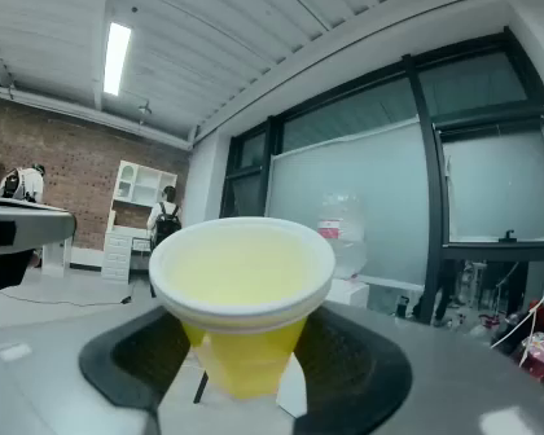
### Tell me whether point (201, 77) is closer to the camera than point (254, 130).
yes

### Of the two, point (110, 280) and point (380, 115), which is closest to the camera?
point (380, 115)

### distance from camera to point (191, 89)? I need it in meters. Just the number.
2.14

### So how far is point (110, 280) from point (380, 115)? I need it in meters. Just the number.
3.75

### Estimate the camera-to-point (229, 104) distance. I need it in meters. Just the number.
2.43

